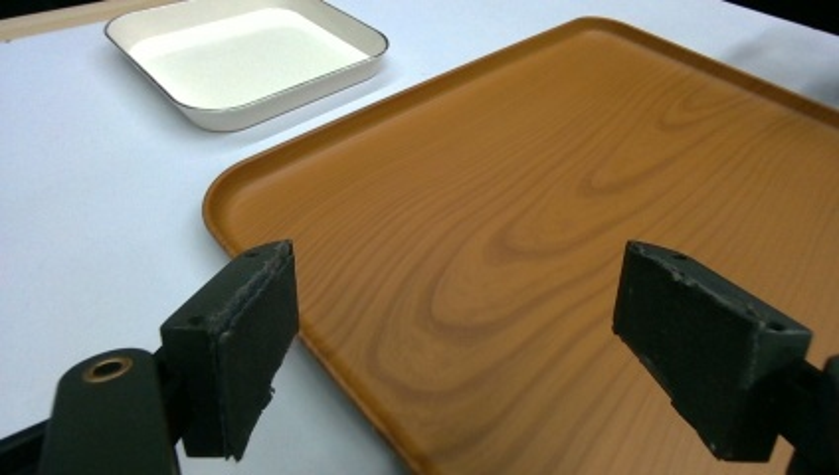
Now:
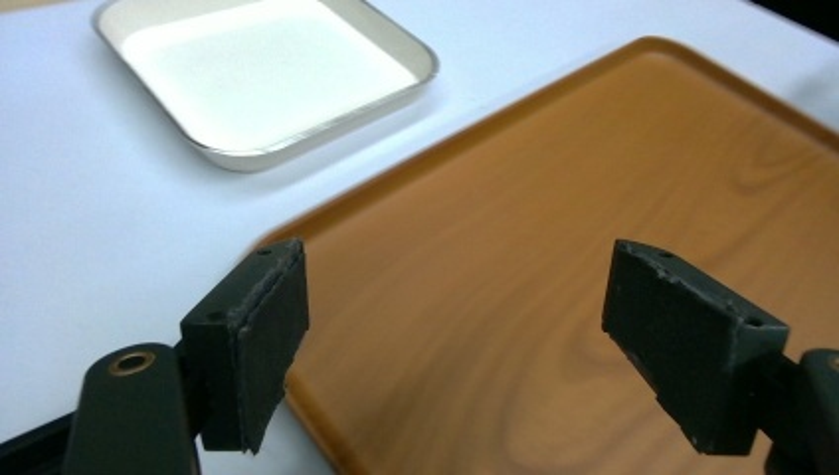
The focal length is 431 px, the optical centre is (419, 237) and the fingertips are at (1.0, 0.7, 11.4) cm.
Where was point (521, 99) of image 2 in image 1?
[461, 66]
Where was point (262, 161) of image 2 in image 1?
[238, 120]
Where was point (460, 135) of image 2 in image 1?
[404, 93]
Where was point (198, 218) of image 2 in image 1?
[185, 165]
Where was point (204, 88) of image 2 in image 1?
[194, 74]
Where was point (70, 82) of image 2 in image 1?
[85, 77]
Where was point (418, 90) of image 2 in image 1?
[369, 63]
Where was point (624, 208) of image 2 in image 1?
[551, 145]
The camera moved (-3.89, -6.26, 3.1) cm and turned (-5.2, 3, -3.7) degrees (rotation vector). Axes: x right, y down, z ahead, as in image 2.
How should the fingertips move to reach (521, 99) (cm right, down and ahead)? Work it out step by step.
Match in image 1: (461, 66)
Lens distortion: small
Without the rotation = (461, 66) rotated by (5.2, -3, 3.7) degrees = (452, 22)
Shift in y = 22 - 99 = -77 px
Pixels from centre = 22 - 237 = -215 px
Depth = (focal length * move down - pixels from centre * move ahead) / shift = (431 * (-6.26) - (-215) * 3.1) / (-77) = (-2698.06 - (-666.5)) / (-77) = -2031.56 / (-77) = 26.4 cm
Right of the camera = (x - centre x) * depth / focal length = (521 - 419) * 26.4 / 431 = 6.2 cm
Down from the camera = (y - centre y) * depth / focal length = (99 - 237) * 26.4 / 431 = -8.5 cm
Offset = (right, down, depth) - fingertips = (6.2, -8.5, 26.4) - (1.0, 0.7, 11.4) = (5.2, -9.2, 15.0) cm
Between the fingers? no
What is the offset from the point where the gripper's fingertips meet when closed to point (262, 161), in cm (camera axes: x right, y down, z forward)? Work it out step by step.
Match in image 1: (238, 120)
Lens distortion: small
Without the rotation = (238, 120) rotated by (5.2, -3, 3.7) degrees = (214, 60)
Shift in y = 60 - 161 = -101 px
Pixels from centre = 60 - 237 = -177 px
Depth = (focal length * move down - pixels from centre * move ahead) / shift = (431 * (-6.26) - (-177) * 3.1) / (-101) = (-2698.06 - (-548.7)) / (-101) = -2149.36 / (-101) = 21.3 cm
Right of the camera = (x - centre x) * depth / focal length = (262 - 419) * 21.3 / 431 = -7.8 cm
Down from the camera = (y - centre y) * depth / focal length = (161 - 237) * 21.3 / 431 = -3.8 cm
Offset = (right, down, depth) - fingertips = (-7.8, -3.8, 21.3) - (1.0, 0.7, 11.4) = (-8.8, -4.5, 9.9) cm
Between the fingers? no
